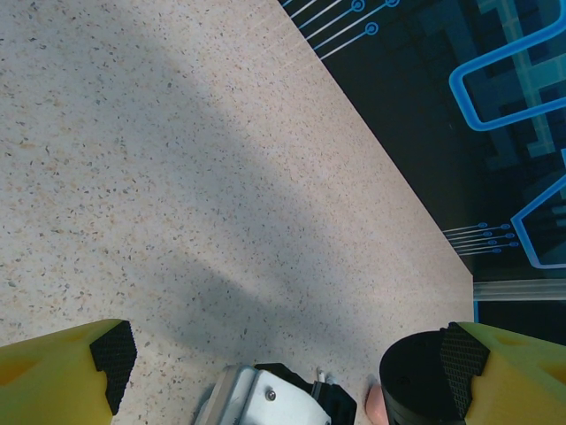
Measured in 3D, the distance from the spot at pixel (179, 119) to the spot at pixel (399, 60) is three hundred forty-seven millimetres.
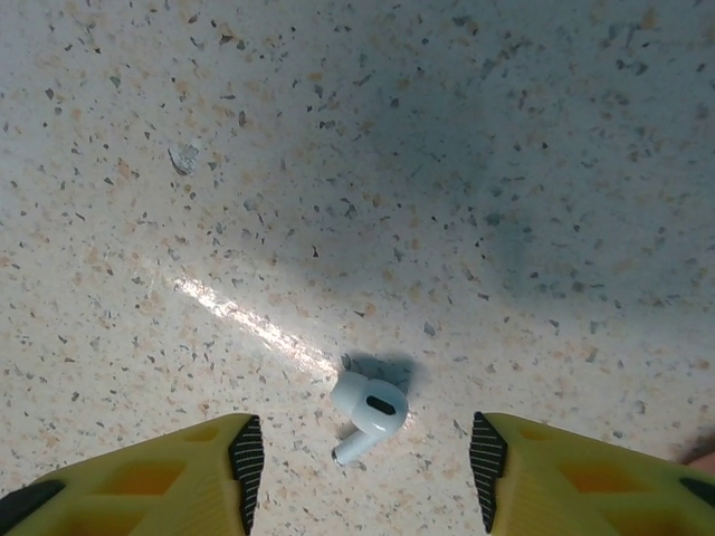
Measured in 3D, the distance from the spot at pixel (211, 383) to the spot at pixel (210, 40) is ninety-nine millimetres.
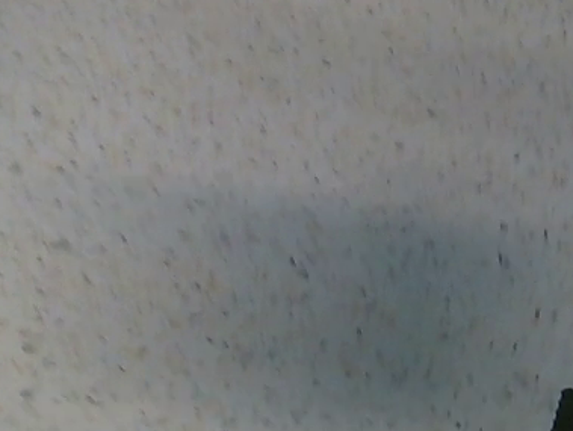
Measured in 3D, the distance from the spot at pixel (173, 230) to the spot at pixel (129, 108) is seventy-one millimetres.
